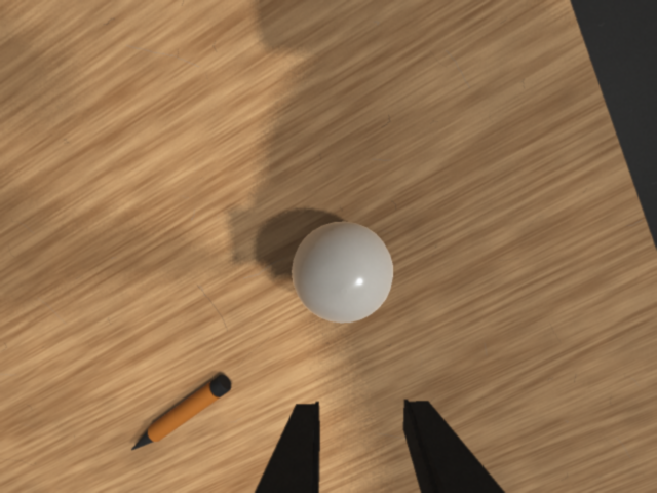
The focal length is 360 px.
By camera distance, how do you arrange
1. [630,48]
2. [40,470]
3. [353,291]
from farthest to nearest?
[630,48] → [40,470] → [353,291]

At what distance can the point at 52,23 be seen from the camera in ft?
0.65

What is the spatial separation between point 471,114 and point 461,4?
0.186 feet

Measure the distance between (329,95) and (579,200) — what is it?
0.542ft

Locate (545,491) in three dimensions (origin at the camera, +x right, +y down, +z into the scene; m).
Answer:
(0.169, 0.191, 0.281)

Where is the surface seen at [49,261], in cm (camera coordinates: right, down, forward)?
(-18.0, 1.0, 23.3)

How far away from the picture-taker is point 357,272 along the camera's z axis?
0.18 m

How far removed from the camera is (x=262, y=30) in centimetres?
19.7

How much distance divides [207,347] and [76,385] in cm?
10.2

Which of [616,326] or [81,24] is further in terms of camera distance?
[616,326]

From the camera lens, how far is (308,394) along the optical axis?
0.848 feet

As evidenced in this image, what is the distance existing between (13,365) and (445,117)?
13.09 inches

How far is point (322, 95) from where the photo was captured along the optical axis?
0.21m

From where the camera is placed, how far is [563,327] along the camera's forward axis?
0.24 m

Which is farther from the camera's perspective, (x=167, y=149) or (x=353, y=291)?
(x=167, y=149)

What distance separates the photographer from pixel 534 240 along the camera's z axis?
8.96 inches

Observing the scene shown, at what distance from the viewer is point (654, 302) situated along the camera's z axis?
0.24 m
